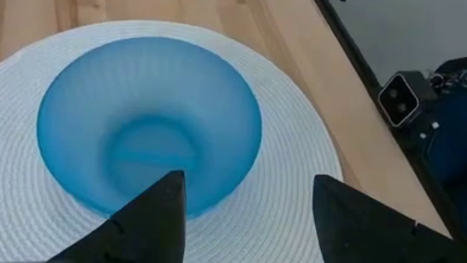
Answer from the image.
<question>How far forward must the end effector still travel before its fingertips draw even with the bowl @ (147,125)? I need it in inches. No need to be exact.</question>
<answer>10 inches.</answer>
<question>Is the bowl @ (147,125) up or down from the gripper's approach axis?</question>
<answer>Down.</answer>
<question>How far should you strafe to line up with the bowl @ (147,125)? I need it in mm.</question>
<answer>81 millimeters left.</answer>
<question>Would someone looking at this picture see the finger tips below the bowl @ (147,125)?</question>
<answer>Yes.</answer>
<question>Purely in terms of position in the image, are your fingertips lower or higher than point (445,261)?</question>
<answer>Higher.</answer>
